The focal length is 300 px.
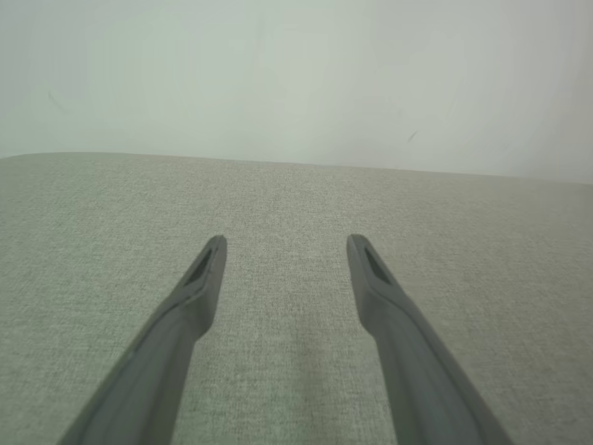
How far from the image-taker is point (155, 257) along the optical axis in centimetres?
19.3

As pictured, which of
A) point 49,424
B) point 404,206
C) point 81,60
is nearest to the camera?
point 49,424

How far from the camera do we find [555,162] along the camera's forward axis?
590 millimetres

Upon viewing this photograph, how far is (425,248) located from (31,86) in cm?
59.3

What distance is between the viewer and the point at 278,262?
0.200 m

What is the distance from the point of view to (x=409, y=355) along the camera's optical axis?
6.5 cm

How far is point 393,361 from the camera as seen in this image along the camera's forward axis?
69 millimetres

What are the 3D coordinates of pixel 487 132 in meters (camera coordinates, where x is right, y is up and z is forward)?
(0.344, 0.162, 0.550)

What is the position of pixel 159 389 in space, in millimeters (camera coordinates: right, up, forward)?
(-29, -35, 60)

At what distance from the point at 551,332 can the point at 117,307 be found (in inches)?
10.04

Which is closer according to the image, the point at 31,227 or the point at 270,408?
the point at 270,408

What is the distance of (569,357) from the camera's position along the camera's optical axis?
0.538 ft

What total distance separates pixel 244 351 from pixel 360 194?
0.662ft

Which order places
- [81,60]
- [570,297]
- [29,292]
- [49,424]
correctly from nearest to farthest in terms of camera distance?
[49,424]
[29,292]
[570,297]
[81,60]

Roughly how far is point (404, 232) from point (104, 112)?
490mm

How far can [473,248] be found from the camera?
0.779ft

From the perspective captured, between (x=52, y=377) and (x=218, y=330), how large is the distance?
0.257 feet

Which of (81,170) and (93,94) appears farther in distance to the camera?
(93,94)

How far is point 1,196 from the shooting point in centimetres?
24.6

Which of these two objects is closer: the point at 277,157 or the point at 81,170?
the point at 81,170

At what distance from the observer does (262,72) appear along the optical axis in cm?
46.6

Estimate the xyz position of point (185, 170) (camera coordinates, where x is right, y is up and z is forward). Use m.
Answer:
(-0.120, 0.056, 0.319)

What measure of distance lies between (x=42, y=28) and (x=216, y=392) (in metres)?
0.552
